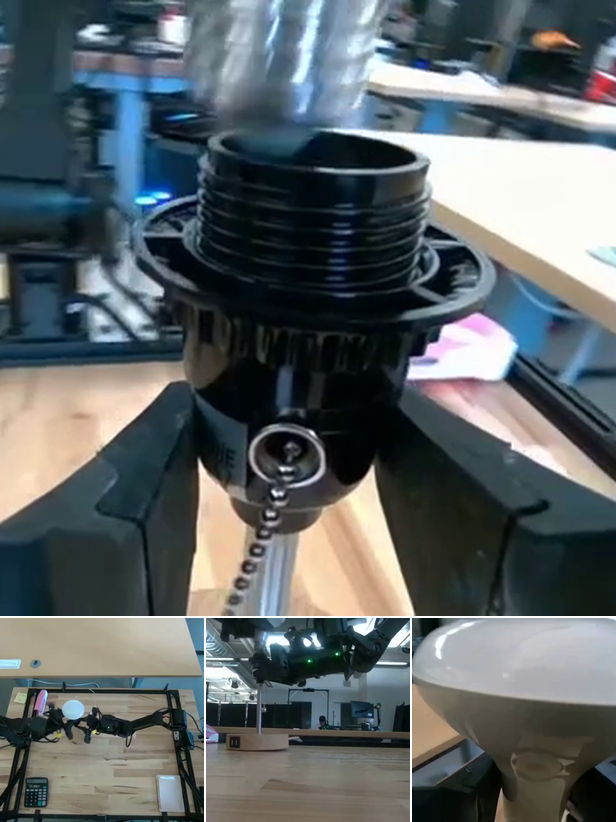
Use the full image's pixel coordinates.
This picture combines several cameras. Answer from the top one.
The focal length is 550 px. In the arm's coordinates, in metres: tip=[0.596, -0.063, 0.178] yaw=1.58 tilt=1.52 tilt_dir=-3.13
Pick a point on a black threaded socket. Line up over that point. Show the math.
Black threaded socket: at (315, 240)
Going straight down, the gripper lands at: (289, 398)
Error right in the image ≈ -0.003 m
Error up in the image ≈ -0.020 m (measured in the arm's xy plane; from this camera angle, the point appears above the landing spot)
Image right, in the arm's axes = (cos(yaw), sin(yaw)) = (cos(1.58), sin(1.58)) = (-0.009, 1.000)
Image up, in the arm's axes = (-sin(yaw), cos(yaw)) = (-1.000, -0.009)
Move = error right · image right + error up · image up = -0.003 · (-0.009, 1.000) + (-0.020) · (-1.000, -0.009) = (0.020, -0.003) m
Target = tip + move = (0.596, -0.063) + (0.020, -0.003) = (0.616, -0.066) m
Distance to move = √(0.020² + (-0.003)²) = 0.02022 m
Lined up before the move (within 0.02 m)? 0.02022 ≥ 0.02, so no
